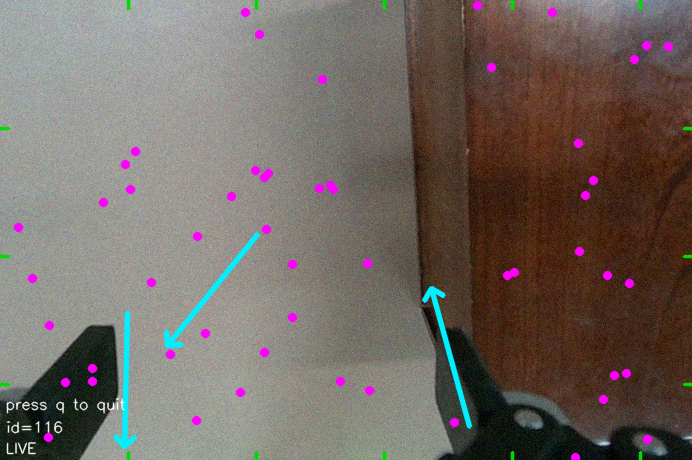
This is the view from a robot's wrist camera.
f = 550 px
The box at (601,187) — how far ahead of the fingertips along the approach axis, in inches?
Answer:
7.4 inches.
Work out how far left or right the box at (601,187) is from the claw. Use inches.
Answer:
7.8 inches right.
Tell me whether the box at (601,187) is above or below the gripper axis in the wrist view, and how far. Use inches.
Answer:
0.9 inches up.
